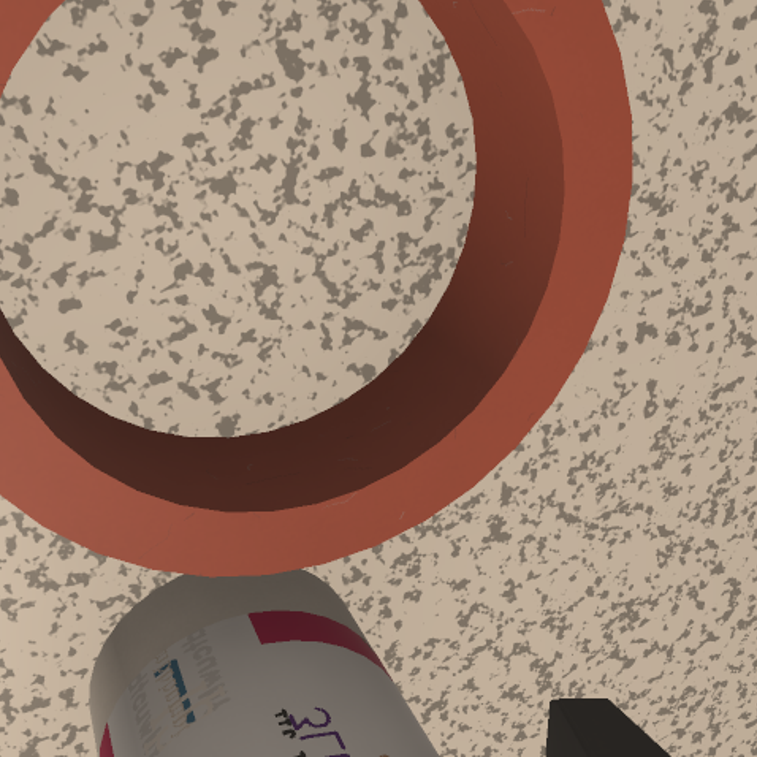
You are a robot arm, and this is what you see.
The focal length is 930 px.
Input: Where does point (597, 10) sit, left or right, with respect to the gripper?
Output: Right
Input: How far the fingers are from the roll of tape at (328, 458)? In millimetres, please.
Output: 66 mm
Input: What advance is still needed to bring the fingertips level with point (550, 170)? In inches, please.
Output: 1.9 in
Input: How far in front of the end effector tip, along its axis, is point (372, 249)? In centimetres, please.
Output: 6.7 cm
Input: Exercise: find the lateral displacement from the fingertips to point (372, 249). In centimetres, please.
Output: Right 4.1 cm
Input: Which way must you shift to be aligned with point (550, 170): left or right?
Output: Right
